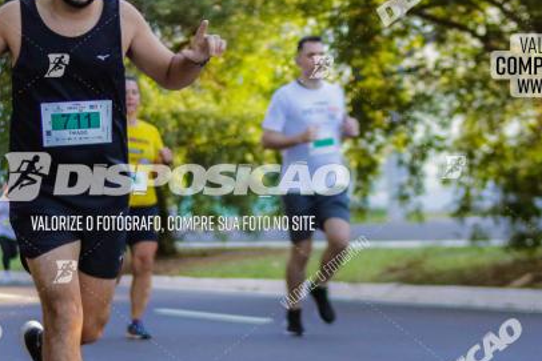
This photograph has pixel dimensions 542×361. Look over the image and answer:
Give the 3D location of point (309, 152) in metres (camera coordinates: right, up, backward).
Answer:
(0.29, 0.21, -9.15)

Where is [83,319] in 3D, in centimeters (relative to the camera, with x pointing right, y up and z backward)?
(-77, -57, -483)

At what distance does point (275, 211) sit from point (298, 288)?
37.1ft

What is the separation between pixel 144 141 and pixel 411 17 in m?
5.62

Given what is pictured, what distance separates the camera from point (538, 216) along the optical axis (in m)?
14.3

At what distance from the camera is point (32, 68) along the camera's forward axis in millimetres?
4454

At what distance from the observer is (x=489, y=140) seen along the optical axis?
14515mm

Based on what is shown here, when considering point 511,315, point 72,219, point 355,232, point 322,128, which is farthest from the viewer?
point 355,232

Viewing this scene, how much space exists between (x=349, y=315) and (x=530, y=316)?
67.6 inches

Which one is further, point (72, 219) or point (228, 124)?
point (228, 124)

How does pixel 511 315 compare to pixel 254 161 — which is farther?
pixel 254 161

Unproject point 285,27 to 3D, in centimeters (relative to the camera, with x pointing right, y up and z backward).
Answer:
(20, 227, -1763)

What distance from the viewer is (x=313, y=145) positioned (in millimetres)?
9128

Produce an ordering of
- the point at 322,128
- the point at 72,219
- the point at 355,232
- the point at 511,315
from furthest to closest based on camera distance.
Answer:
the point at 355,232 → the point at 511,315 → the point at 322,128 → the point at 72,219

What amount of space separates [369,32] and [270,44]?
425 cm

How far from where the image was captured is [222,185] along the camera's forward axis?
2316cm

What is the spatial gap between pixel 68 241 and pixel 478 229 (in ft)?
35.9

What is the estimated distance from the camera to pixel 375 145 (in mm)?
15145

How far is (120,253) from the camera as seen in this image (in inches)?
190

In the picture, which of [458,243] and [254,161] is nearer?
[458,243]

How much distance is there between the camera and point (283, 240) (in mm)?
27234

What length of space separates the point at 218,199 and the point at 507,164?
924 cm

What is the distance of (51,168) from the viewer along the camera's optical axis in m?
4.46
